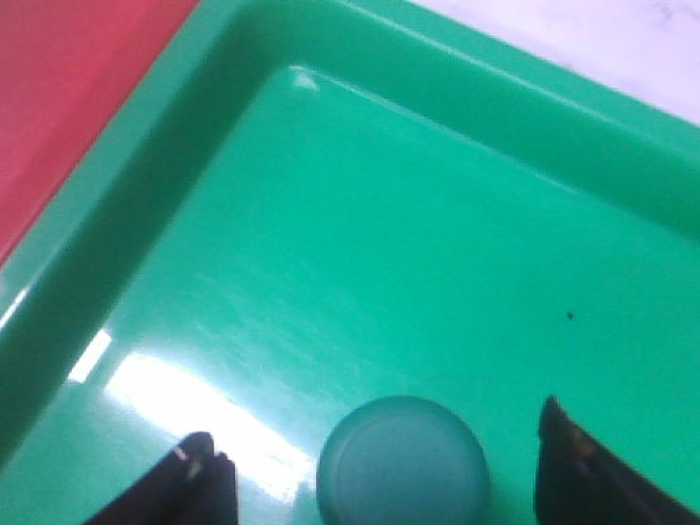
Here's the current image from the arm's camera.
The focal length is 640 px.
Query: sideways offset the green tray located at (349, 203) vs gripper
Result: left 1.2 cm
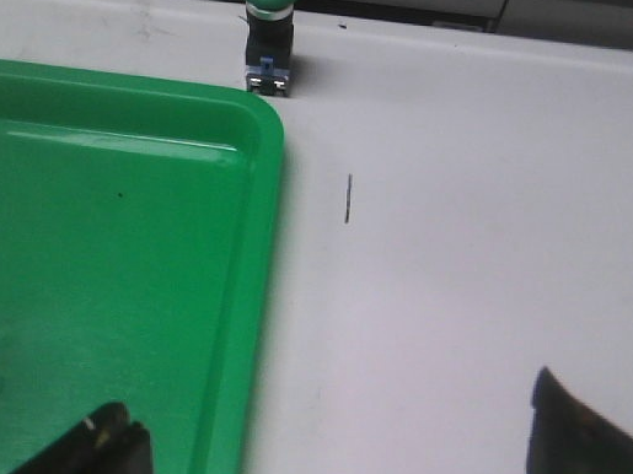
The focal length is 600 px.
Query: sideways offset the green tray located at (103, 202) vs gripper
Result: left 13.5 cm
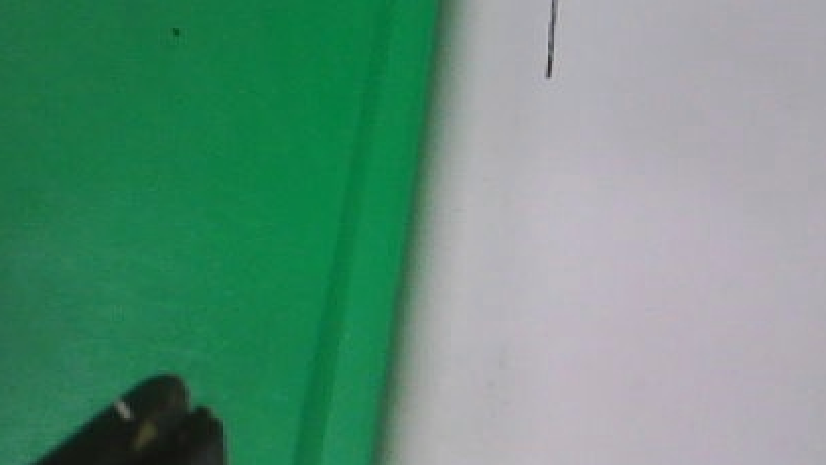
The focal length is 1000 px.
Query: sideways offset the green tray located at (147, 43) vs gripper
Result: left 13.5 cm
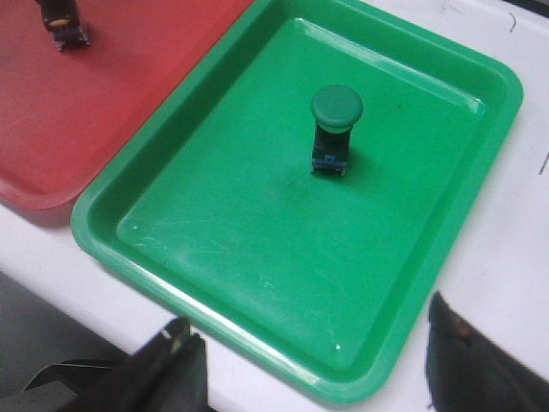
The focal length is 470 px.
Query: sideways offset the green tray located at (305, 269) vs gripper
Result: left 0.4 cm
